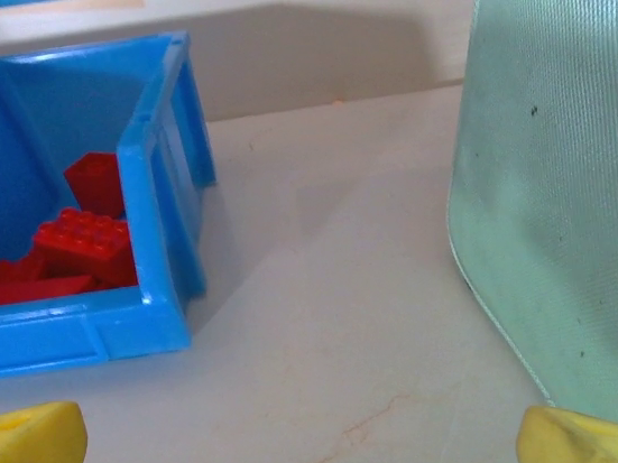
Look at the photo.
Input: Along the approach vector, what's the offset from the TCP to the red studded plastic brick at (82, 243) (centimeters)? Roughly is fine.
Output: 15 cm.
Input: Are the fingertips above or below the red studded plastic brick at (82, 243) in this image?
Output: Below.
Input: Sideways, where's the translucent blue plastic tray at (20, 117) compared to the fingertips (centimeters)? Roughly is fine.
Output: 22 cm to the left.
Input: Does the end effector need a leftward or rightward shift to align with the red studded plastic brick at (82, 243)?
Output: Left.
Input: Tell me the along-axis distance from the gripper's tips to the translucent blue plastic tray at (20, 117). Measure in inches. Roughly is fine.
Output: 11 in.
